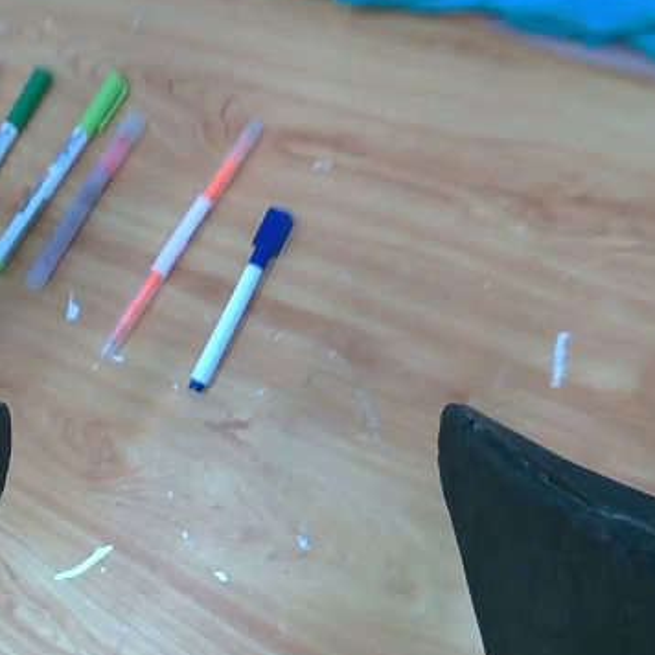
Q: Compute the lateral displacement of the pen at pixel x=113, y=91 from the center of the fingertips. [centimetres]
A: Around 6.3 cm left.
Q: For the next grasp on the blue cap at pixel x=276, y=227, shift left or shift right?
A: I'm going with right.
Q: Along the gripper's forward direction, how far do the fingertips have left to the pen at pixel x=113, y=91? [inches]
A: Roughly 11.9 in ahead of the tips.
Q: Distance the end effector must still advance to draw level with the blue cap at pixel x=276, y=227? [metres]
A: Approximately 0.199 m.
